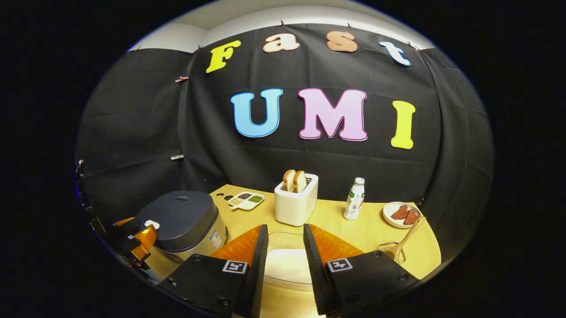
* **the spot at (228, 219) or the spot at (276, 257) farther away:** the spot at (228, 219)
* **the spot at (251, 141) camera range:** 82 centimetres
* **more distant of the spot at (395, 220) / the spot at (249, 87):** the spot at (249, 87)
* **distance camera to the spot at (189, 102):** 71 centimetres
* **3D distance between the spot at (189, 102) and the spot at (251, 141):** 56 centimetres
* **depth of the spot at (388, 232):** 38 centimetres
